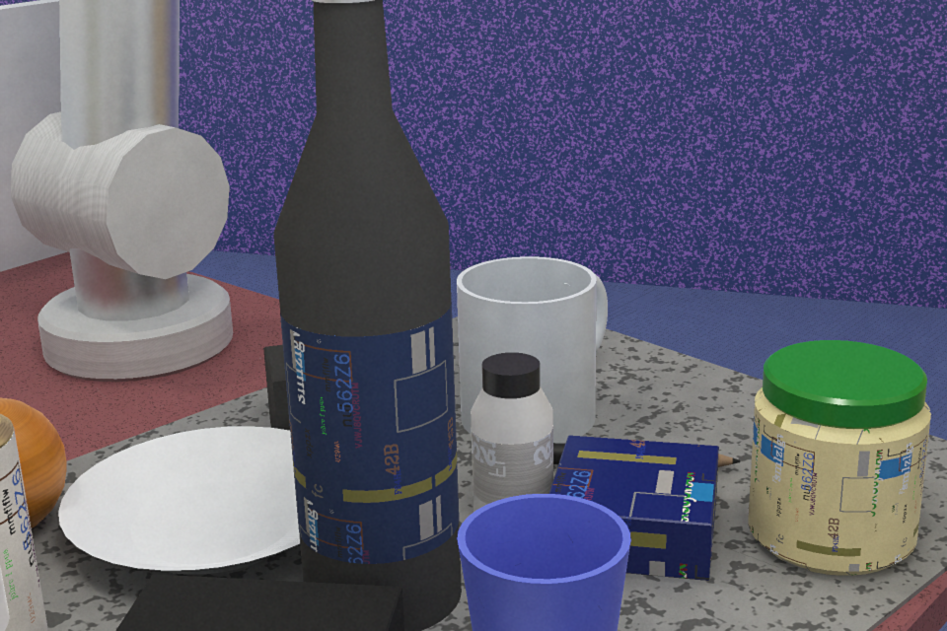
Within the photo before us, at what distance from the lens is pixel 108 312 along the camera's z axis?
90.2 centimetres

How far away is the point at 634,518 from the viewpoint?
637 mm

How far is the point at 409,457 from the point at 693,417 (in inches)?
11.33

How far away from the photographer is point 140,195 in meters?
0.86

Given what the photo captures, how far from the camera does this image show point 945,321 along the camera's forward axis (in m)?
2.83

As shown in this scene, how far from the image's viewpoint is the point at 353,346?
551 mm

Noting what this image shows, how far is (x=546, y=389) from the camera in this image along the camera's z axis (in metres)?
0.77

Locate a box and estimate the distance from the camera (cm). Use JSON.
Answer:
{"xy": [649, 498], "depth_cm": 65.4}

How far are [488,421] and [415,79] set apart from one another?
2496 millimetres

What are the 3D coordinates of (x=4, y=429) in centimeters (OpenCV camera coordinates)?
(-18.4, 4.5, 51.6)

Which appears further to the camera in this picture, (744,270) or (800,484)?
(744,270)

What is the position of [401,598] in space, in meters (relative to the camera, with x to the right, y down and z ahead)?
(-0.032, 0.125, 0.580)

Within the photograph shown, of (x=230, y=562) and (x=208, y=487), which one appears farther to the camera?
(x=208, y=487)

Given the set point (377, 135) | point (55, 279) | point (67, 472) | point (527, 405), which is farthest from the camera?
point (55, 279)

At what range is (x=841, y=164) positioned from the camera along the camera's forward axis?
2.86 metres

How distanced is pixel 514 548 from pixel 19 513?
0.20 metres

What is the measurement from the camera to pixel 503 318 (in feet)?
2.47

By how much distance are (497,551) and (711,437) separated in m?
0.28

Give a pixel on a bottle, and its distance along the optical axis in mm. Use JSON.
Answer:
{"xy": [511, 431], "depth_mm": 667}
